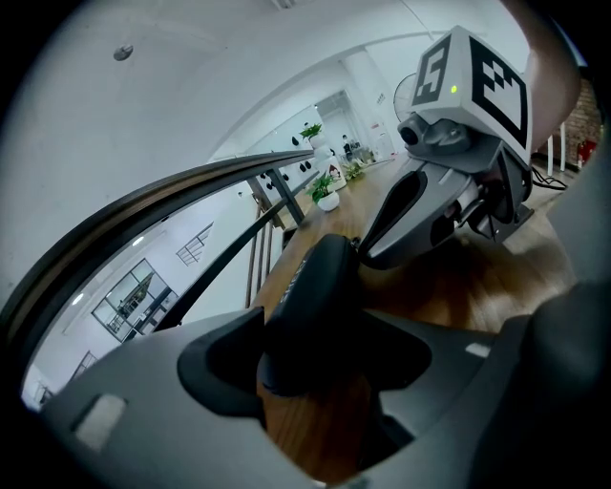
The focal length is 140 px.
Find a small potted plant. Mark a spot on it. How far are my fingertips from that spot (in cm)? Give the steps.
Where the fingertips would meet: at (317, 306), depth ≈ 11.0 cm
Small potted plant: at (326, 199), depth ≈ 38.1 cm
Ahead = object depth - fingertip depth = 38.1 - 11.0 = 27.1 cm
Right of the fingertips ≈ 4.1 cm
Down from the fingertips ≈ -16.6 cm
Straight-line distance = √(ahead² + right² + down²) = √(27.1² + 4.1² + (-16.6)²) = 32.0 cm
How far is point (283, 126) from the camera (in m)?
3.130
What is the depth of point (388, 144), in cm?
227.1
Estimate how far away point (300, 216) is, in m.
0.762
